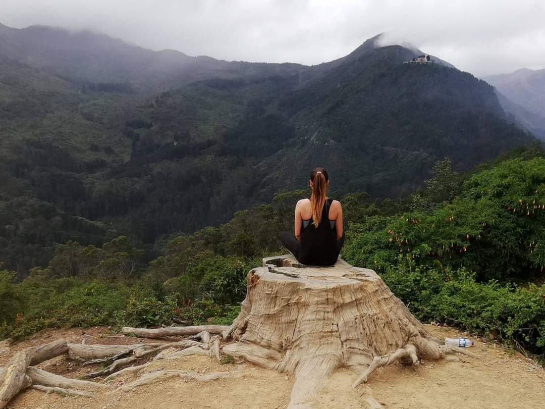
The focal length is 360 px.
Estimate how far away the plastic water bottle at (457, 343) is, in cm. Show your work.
Endpoints: (444, 342), (473, 343)
Physical size ≈ 32.6 cm
Apparent size = √((473 − 444)² + (343 − 342)²) = 29 px
Distance from the camera = focal length × physical size / apparent size = 360 × 32.6 / 29 = 404.7 cm
